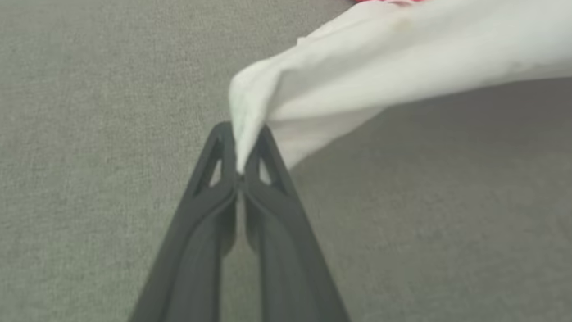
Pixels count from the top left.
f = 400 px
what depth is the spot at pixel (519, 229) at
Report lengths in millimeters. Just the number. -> 173
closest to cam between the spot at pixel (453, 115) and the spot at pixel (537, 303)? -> spot at pixel (537, 303)
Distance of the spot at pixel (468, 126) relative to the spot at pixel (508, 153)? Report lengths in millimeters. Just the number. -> 21
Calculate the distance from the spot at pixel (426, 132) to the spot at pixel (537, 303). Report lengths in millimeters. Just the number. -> 81
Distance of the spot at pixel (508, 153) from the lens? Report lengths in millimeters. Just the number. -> 194
